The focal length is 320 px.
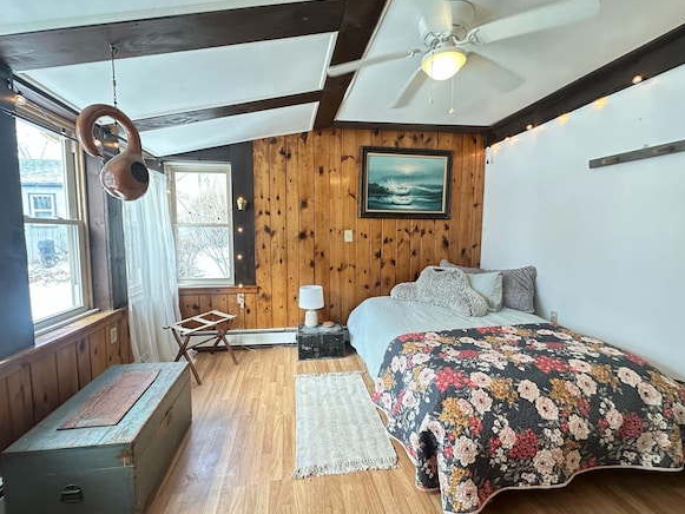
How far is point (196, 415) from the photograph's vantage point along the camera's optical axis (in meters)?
2.24

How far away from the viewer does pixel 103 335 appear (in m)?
2.14

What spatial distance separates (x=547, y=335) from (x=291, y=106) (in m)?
2.54

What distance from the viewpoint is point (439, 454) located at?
1.47 metres

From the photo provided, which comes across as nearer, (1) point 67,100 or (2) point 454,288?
(1) point 67,100

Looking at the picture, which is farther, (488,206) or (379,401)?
(488,206)

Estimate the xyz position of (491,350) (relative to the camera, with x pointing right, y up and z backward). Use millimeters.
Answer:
(875, -557, -1917)

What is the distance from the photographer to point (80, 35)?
1251mm

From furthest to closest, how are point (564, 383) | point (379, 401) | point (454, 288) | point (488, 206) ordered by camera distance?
point (488, 206) → point (454, 288) → point (379, 401) → point (564, 383)

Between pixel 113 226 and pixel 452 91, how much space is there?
2794 mm

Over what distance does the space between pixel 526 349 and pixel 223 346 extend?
2.87 m

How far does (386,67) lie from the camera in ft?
7.01

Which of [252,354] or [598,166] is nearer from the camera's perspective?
[598,166]

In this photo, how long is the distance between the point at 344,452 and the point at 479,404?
875mm

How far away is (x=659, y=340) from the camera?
2030 mm

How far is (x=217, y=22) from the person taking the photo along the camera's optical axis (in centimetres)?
134

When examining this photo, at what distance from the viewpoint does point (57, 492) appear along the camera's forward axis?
4.21 feet

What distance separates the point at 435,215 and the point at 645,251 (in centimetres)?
186

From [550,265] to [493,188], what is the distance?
115cm

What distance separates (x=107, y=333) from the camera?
2.20m

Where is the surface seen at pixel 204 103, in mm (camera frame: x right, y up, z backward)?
(-967, 1071, -2187)

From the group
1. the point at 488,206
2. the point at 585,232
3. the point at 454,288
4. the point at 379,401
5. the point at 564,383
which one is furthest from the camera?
the point at 488,206

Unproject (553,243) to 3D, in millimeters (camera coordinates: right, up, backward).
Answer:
(1822, 115, -2837)
